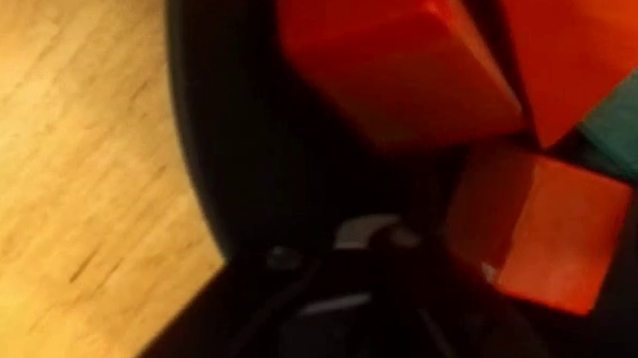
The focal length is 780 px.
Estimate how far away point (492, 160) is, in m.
0.160
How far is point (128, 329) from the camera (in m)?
0.201
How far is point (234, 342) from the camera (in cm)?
9.8
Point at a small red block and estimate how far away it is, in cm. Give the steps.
Pixel: (537, 211)
Edges: (452, 200), (613, 254)
Apparent size = sqrt((613 - 452)**2 + (254 - 200)**2) = 170 px
Actual size ~ 3.4 cm
Depth = focal length * actual size / apparent size = 780 * 3.4 / 170 = 15.6 cm
